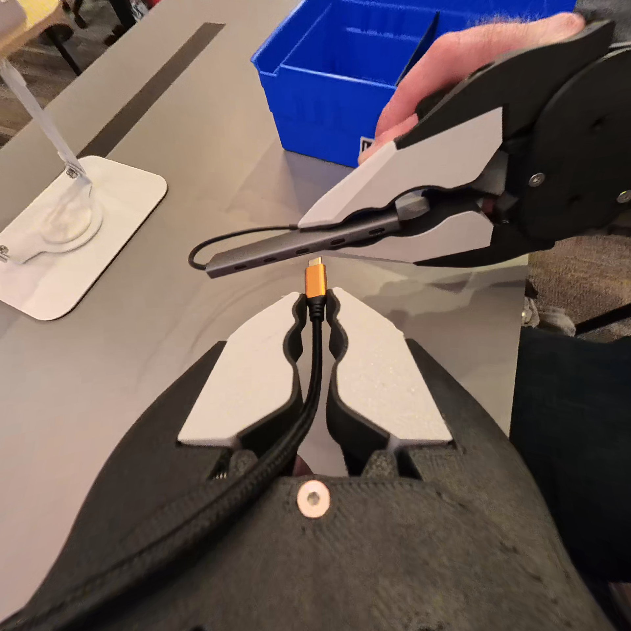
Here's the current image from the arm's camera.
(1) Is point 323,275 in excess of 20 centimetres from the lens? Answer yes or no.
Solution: no
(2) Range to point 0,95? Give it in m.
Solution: 1.76 metres
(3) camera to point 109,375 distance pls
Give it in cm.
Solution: 27 centimetres
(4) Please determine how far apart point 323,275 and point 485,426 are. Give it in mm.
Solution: 95 millimetres
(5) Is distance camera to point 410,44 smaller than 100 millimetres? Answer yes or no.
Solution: no
